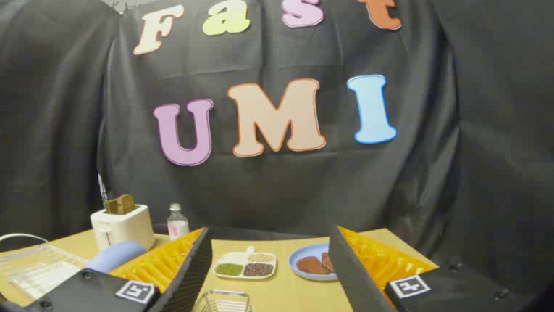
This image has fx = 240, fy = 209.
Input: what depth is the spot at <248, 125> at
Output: 94.0 cm
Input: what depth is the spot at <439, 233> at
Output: 75.7 cm
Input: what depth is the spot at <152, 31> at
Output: 98.5 cm
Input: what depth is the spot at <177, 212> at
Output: 62.6 cm
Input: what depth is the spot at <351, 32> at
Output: 88.9 cm
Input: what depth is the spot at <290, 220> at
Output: 92.7 cm
